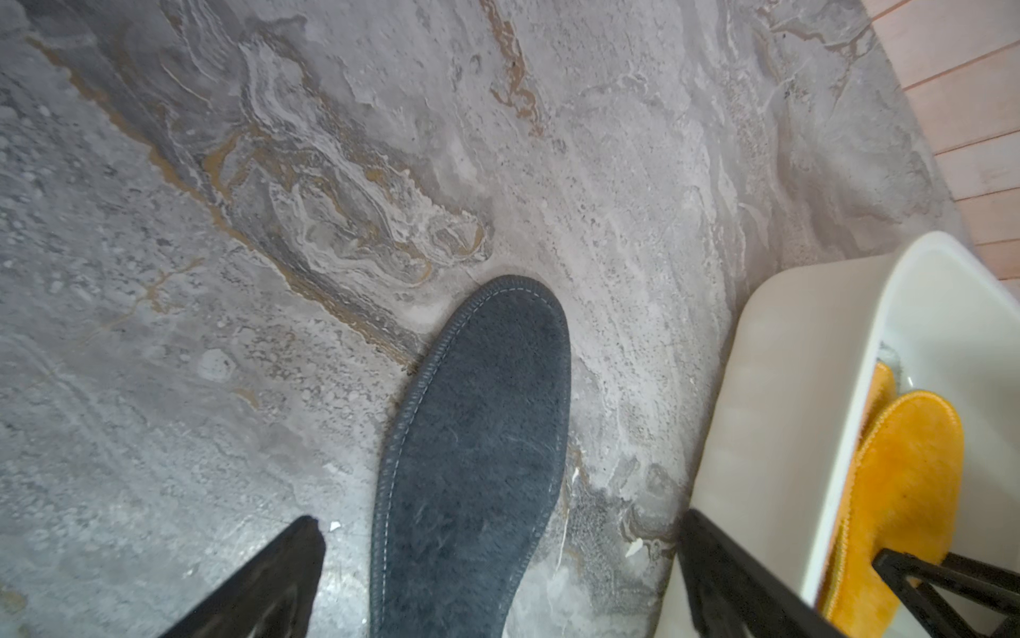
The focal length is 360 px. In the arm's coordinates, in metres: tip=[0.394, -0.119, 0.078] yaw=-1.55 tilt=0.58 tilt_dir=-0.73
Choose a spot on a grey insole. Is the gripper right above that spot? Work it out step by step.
Grey insole: pixel (474, 441)
Spot straight below the gripper: (445, 449)
Offset right in the picture ≈ 0.013 m
Offset up in the picture ≈ 0.001 m
Picture right, in the arm's axes = (cos(yaw), sin(yaw)) = (cos(-1.55), sin(-1.55)) = (0.021, -1.000)
Picture up, in the arm's axes = (-sin(yaw), cos(yaw)) = (1.000, 0.021)
Move = offset right × picture right + offset up × picture up = 0.013 × (0.021, -1.000) + 0.001 × (1.000, 0.021) = (0.001, -0.013) m
Target = tip + move = (0.394, -0.119) + (0.001, -0.013) = (0.395, -0.132) m
Length of the move = √(0.001² + (-0.013)²) = 0.013 m
Lined up (within 0.02 m)? 0.013 < 0.02, so yes
